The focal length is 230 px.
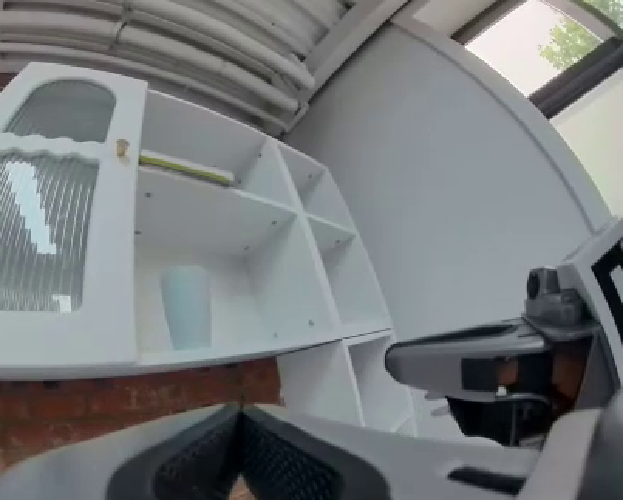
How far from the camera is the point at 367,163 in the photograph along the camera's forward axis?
48.44 inches

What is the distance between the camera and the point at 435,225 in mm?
979

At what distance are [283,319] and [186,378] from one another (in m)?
0.29

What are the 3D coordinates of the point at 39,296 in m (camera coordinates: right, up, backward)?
(-0.272, -0.035, -0.132)

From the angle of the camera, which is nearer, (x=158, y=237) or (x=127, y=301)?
(x=127, y=301)

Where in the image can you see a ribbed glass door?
(27, 228)

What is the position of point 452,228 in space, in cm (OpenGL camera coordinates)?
(56.2, 9.8, -93.5)

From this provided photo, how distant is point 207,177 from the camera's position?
41.7cm

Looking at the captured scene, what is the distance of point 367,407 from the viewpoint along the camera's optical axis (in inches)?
25.58

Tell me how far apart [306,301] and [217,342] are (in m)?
0.24

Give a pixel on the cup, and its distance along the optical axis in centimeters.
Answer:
[186, 308], 27.8 centimeters

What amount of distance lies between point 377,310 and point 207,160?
71.5 centimetres

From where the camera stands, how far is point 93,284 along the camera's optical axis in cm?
17.9

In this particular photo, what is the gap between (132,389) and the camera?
34.9cm

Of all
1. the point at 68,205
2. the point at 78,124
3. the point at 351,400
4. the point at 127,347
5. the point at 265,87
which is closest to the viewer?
the point at 127,347

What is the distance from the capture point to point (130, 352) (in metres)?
0.18

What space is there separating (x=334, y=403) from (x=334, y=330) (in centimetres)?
16.5

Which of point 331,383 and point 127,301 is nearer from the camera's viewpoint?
point 127,301

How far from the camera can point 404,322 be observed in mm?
978
